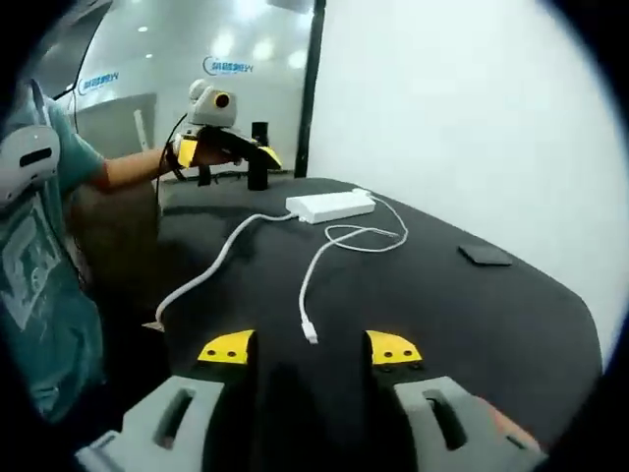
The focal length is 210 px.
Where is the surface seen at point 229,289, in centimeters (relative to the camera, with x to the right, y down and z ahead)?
(-9.3, 6.0, 21.2)

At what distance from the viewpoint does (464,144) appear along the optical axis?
448 millimetres

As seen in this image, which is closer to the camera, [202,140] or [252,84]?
[202,140]

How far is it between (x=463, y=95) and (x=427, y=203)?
1.260 feet

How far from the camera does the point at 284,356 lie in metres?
0.147

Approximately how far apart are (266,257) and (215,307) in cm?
11.3

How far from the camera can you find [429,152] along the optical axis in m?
0.551

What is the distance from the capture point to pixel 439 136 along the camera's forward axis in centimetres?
50.7

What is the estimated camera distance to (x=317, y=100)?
2.941 ft

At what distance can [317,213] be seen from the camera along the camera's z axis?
0.406m

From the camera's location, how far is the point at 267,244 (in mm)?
317

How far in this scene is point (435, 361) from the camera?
5.52 inches

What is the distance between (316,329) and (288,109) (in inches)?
41.58

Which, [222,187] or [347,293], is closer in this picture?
[347,293]

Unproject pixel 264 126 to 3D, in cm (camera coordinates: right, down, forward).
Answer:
(-14.6, -32.7, 55.0)

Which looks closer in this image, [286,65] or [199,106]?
[199,106]

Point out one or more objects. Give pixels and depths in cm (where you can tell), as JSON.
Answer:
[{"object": "dark bottle", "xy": [257, 179], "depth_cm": 61.7}, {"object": "blue logo", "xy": [226, 64]}]

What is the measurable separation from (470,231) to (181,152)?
0.705 meters
